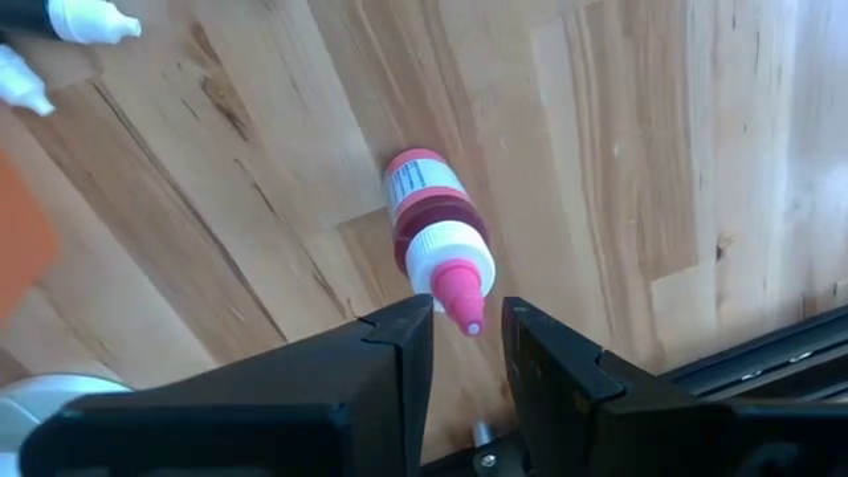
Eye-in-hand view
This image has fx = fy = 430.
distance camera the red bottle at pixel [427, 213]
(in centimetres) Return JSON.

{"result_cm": 14.3}

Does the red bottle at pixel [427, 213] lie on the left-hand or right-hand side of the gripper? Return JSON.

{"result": "left"}

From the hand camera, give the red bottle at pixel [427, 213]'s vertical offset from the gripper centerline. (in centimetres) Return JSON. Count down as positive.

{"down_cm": -1.3}

